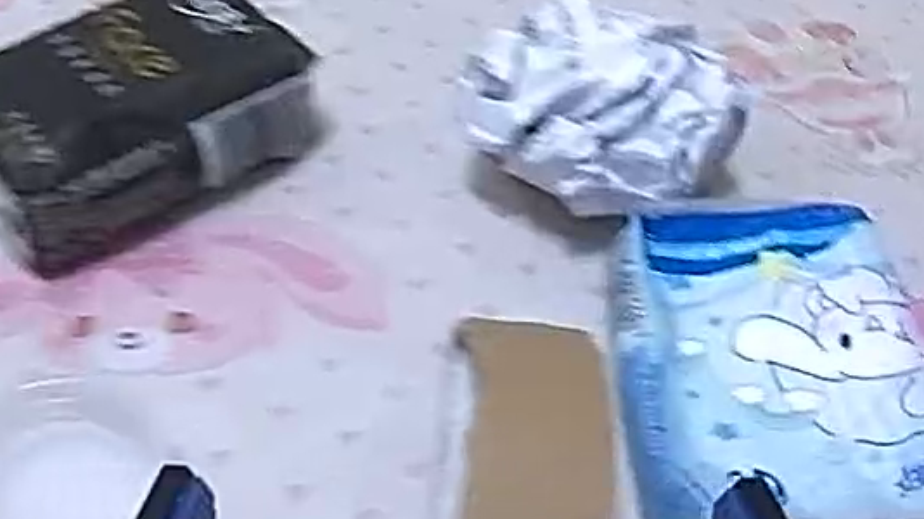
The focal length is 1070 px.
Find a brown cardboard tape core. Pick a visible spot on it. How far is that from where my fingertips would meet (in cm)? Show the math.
Where the fingertips would meet: at (452, 500), depth ≈ 13.1 cm
Brown cardboard tape core: at (535, 516), depth ≈ 13.8 cm
Forward = object depth - fingertip depth = 13.8 - 13.1 = 0.7 cm
Right of the fingertips ≈ 1.1 cm
Down from the fingertips ≈ 0.4 cm
Straight-line distance = sqrt(forward^2 + right^2 + down^2) = sqrt(0.7^2 + 1.1^2 + 0.4^2) = 1.4 cm
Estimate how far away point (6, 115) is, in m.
0.20
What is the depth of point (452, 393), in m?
0.19
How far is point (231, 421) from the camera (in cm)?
18.2
